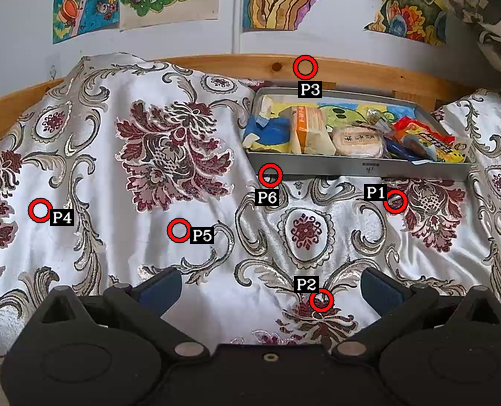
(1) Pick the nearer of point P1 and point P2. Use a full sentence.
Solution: Of the two, point P1 and point P2, the one nearest the camera is point P2.
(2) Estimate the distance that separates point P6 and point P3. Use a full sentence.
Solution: The distance separating point P6 and point P3 is roughly 293 millimetres.
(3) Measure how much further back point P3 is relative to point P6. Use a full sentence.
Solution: Relative to point P6, point P3 is further back by 133 millimetres.
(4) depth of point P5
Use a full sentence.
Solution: The camera sees point P5 at a depth of 272 millimetres.
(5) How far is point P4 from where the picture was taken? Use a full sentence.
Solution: The range from the camera to point P4 is 232 millimetres.
